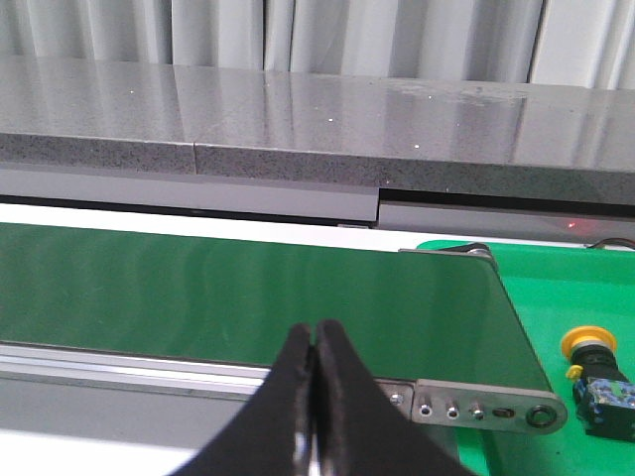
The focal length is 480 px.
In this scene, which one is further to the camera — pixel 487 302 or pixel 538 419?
pixel 487 302

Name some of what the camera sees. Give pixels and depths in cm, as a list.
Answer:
- green tray (584, 298): 43.5 cm
- green conveyor belt (249, 298): 31.9 cm
- button (597, 381): 31.1 cm

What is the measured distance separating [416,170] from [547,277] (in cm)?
16.6

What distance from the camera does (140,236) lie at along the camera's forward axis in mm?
389

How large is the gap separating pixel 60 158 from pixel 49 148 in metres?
0.015

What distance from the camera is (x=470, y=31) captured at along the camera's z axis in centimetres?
91.8

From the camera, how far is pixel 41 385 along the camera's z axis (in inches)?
12.23

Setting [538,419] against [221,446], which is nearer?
[221,446]

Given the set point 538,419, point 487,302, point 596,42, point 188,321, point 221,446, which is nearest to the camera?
point 221,446

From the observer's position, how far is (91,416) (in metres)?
0.298

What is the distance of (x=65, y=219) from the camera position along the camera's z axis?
0.555 meters

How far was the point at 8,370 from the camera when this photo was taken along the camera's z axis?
27.5 cm

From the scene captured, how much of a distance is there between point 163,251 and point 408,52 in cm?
73.9

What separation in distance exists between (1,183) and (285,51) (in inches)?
21.88

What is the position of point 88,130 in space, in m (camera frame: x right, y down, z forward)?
(-0.269, -0.113, 0.566)

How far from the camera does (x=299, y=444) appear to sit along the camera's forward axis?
68 mm

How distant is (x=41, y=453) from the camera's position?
0.280 metres

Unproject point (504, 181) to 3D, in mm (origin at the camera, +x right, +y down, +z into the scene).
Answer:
(192, -48, 512)
